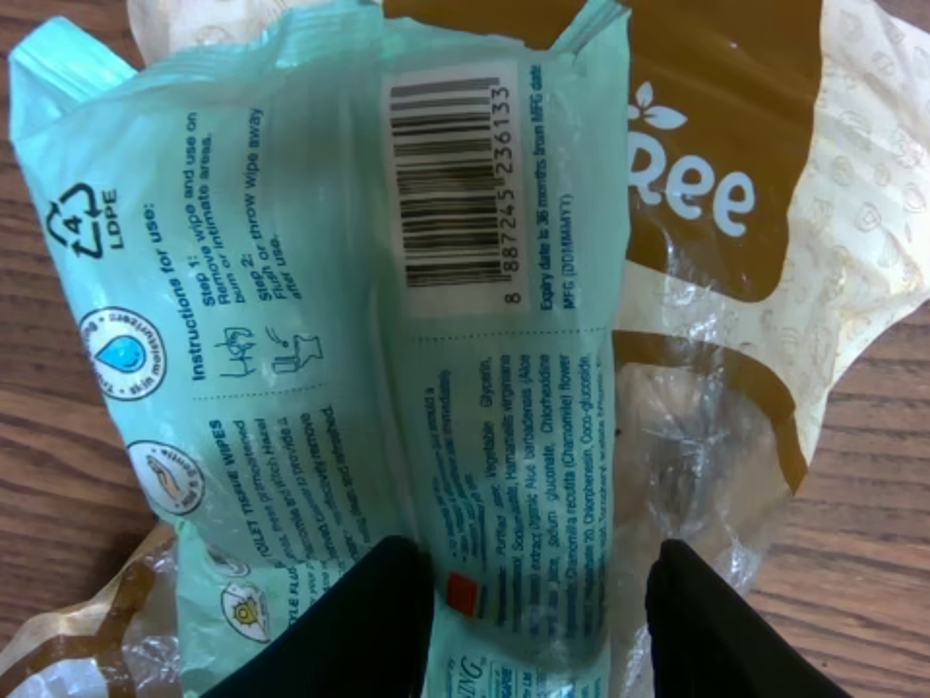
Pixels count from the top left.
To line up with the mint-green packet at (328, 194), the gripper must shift left.
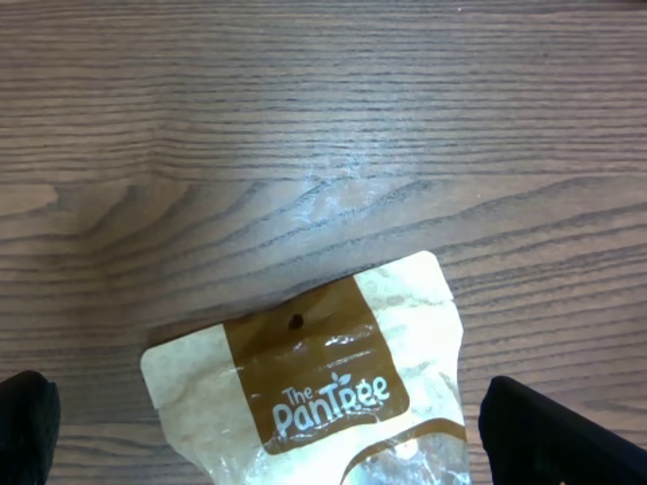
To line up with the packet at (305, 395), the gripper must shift right.
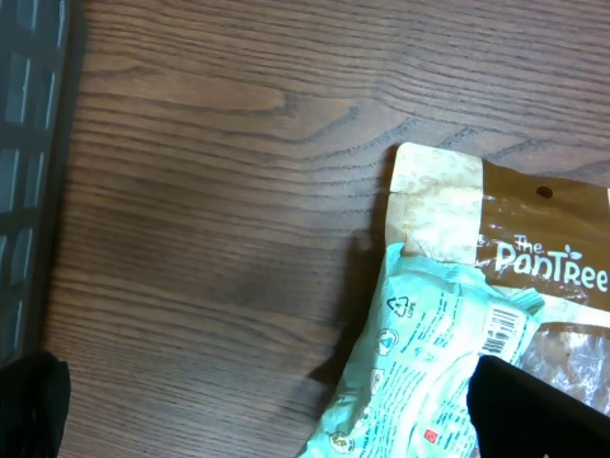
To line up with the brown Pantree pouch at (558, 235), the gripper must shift right.
